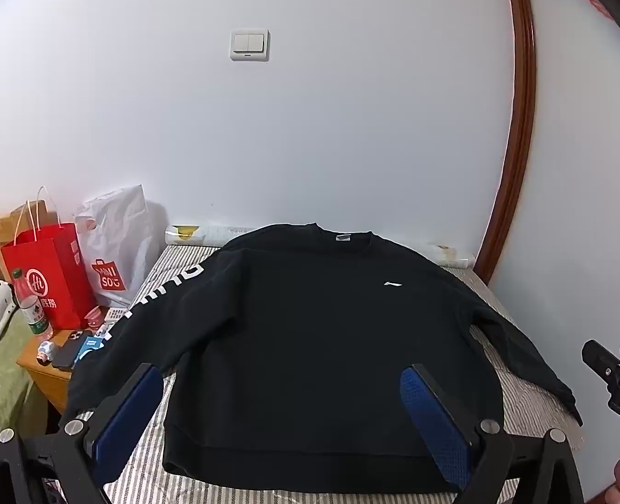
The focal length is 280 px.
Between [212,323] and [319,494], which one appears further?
[212,323]

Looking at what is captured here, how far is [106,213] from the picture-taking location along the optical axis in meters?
0.542

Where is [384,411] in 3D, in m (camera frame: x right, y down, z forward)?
(0.109, 0.219, 0.345)

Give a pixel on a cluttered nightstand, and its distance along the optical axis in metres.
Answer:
(51, 365), 0.419 metres

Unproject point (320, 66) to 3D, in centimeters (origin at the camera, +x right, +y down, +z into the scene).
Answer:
(3.7, -46.1, 59.9)

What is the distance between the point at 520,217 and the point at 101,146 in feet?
4.127

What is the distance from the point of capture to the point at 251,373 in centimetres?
38.1

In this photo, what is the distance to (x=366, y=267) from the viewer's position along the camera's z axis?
27.58 inches

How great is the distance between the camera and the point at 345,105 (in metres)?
0.659

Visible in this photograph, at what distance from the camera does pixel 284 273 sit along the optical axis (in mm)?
623

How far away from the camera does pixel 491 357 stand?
48.1cm

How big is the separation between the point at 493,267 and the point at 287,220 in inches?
28.49

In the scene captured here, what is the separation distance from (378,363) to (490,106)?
2.717ft

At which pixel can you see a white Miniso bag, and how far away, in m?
(121, 246), 0.592 m

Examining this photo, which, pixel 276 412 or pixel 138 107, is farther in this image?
pixel 138 107

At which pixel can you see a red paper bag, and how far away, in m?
[51, 273], 0.482 m

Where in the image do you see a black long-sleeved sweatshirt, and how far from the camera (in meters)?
(315, 347), 0.445 meters

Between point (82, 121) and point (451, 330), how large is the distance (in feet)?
3.422

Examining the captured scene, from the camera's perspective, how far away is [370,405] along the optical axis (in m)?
0.355

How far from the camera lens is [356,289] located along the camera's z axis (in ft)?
1.999

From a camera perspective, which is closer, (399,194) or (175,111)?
(175,111)

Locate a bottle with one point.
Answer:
[31, 310]
